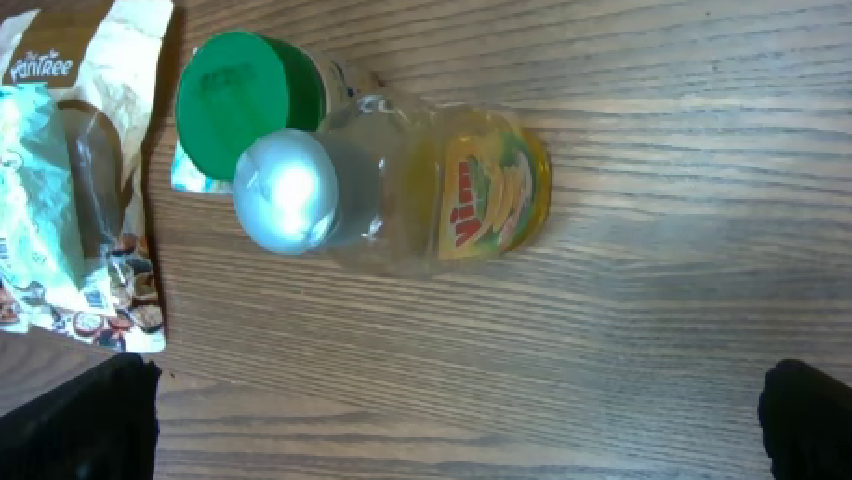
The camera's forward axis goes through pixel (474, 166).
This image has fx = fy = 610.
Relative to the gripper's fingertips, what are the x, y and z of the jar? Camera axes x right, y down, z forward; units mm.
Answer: -93, -60, 157
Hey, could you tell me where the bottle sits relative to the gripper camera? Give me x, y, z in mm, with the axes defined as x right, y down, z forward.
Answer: -14, 7, 178
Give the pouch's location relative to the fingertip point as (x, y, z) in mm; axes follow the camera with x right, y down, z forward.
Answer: -231, -100, 267
